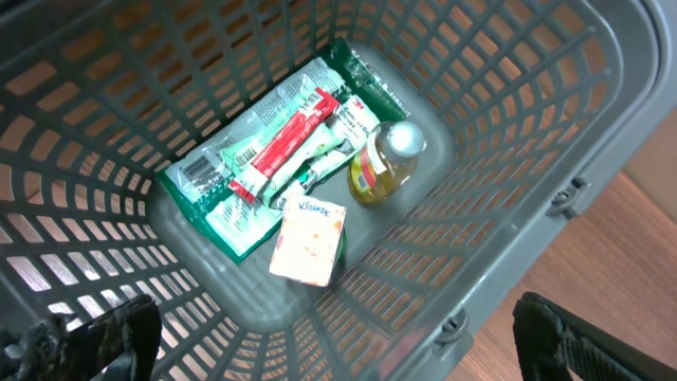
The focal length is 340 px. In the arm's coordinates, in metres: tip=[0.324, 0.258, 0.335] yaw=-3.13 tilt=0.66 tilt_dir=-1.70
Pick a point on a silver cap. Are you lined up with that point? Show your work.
Silver cap: pixel (405, 138)
Spot straight below the gripper: (311, 277)
Offset right in the picture ~ 0.069 m
Offset up in the picture ~ 0.109 m
Picture right, in the arm's axes = (cos(yaw), sin(yaw)) = (cos(-3.13), sin(-3.13)) = (-1.000, -0.012)
Picture up, in the arm's axes = (-sin(yaw), cos(yaw)) = (0.012, -1.000)
Move = offset right * picture right + offset up * picture up = 0.069 * (-1.000, -0.012) + 0.109 * (0.012, -1.000) = (-0.068, -0.110) m
New position = tip + move = (0.324, 0.258) + (-0.068, -0.110) = (0.256, 0.148) m
Distance to move = sqrt((-0.068)**2 + (-0.110)**2) = 0.129 m
Lined up (within 0.02 m)? 0.129 >= 0.02, so no
